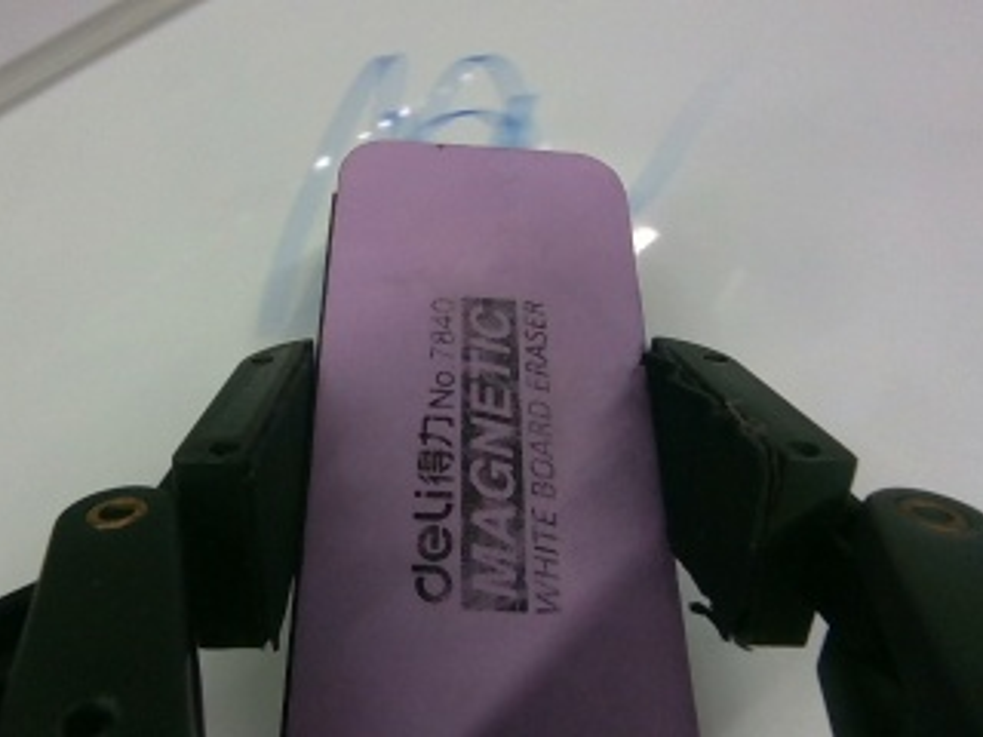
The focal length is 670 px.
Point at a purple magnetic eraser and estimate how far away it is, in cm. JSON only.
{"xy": [486, 606], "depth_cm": 7.7}
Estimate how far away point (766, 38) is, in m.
0.164
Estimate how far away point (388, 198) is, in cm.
10.1
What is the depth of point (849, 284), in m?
0.135
